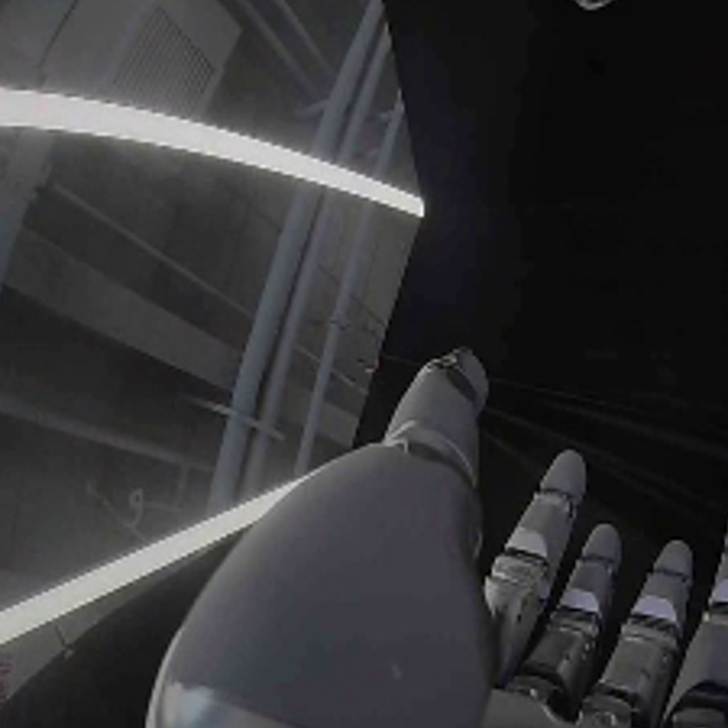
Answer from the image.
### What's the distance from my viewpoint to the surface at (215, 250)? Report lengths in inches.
I'd estimate 95.4 in.

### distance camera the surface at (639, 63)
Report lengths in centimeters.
95.0 cm.

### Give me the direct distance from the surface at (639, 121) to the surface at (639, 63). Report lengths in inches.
About 5.7 in, straight-line.

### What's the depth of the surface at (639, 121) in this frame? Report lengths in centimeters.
It's 104.7 cm away.

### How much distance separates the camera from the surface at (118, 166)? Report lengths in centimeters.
It's about 205.2 cm away.

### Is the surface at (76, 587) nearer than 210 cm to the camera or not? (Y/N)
Y

